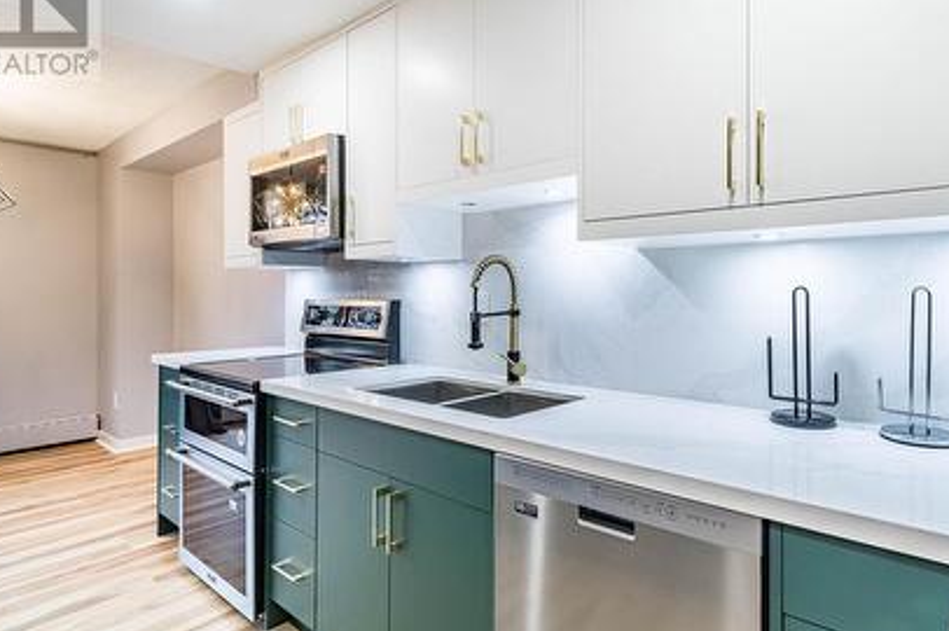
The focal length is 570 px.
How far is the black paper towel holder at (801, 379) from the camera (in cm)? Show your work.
Edges: (803, 284), (802, 428)
True size ~ 35.5 cm
Apparent size = sqrt((803 - 802)**2 + (428 - 284)**2) = 144 px
Distance from the camera = focal length * true size / apparent size = 570 * 35.5 / 144 = 140.5 cm
